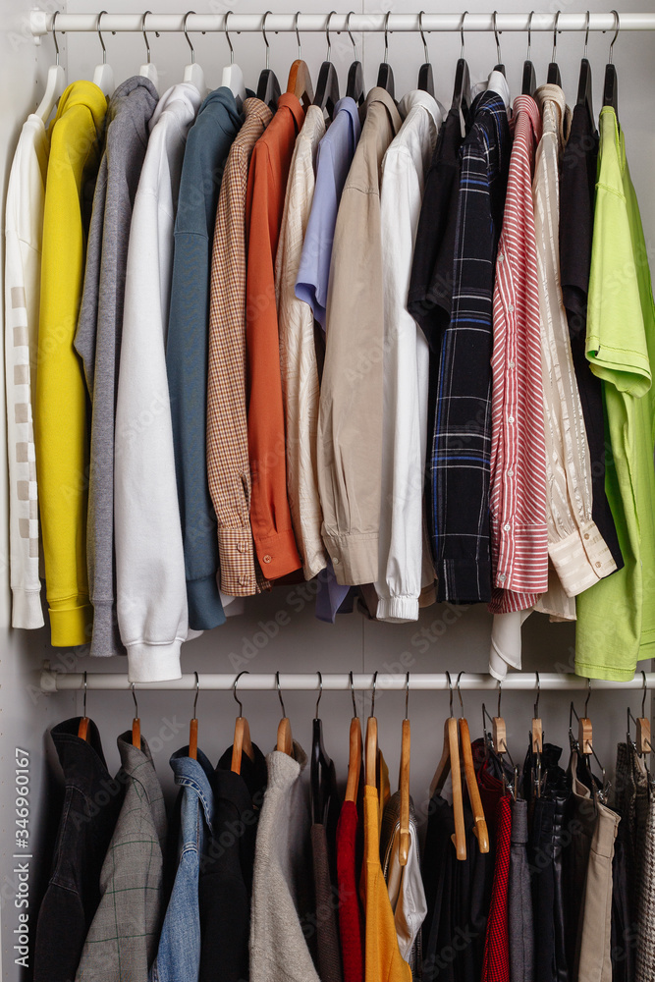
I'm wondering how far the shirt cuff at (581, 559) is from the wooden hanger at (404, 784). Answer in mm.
Around 358 mm, point to point.
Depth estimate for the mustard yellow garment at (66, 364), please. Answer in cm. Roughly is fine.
The camera is 117 cm from the mustard yellow garment at (66, 364).
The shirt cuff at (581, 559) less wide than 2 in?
no
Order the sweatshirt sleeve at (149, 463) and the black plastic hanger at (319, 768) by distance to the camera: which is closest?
The sweatshirt sleeve.
